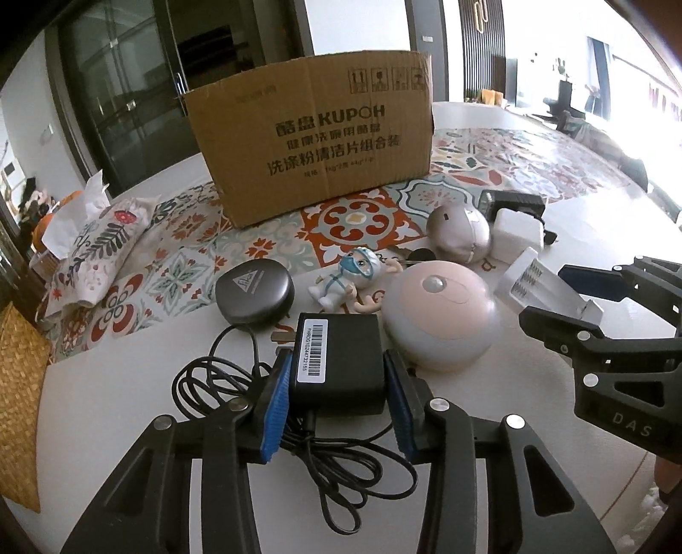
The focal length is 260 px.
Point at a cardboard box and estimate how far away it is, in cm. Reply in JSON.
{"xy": [297, 133], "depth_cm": 19.5}
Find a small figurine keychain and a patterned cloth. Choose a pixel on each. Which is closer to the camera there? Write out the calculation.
Small figurine keychain: pixel (361, 266), depth ≈ 16.5 cm
Patterned cloth: pixel (169, 275), depth ≈ 22.7 cm
Compare the depths: 16.5 < 22.7
Closer to the camera: small figurine keychain
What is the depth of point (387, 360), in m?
0.110
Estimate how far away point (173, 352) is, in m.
0.167
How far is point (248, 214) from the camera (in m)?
0.235
